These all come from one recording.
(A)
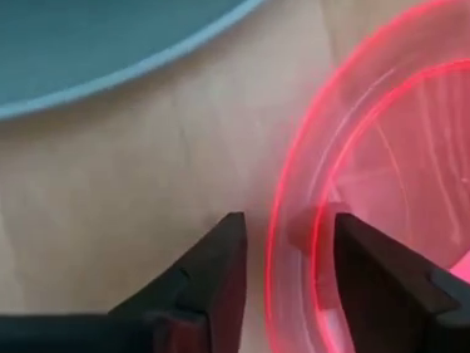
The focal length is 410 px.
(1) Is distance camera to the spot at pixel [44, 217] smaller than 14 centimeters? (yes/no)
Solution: Yes.
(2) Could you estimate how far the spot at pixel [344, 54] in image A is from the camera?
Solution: 12 centimeters.
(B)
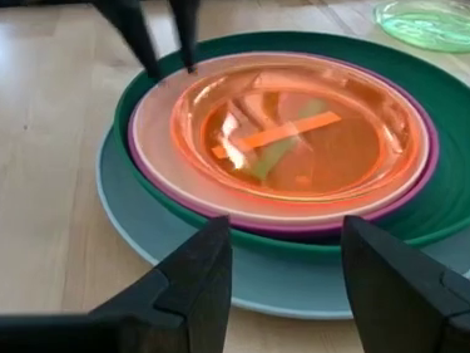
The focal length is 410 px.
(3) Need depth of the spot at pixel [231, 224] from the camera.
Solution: 20 centimeters.
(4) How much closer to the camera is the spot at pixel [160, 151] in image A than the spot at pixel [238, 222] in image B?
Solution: 9 centimeters.
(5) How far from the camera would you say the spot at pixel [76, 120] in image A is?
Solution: 10 centimeters.
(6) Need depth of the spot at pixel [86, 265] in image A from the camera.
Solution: 11 centimeters.
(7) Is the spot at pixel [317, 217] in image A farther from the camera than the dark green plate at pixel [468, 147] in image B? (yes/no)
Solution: No.
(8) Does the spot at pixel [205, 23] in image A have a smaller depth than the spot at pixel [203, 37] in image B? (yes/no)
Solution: Yes.
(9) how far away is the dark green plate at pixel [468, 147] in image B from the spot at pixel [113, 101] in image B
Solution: 28 centimeters.
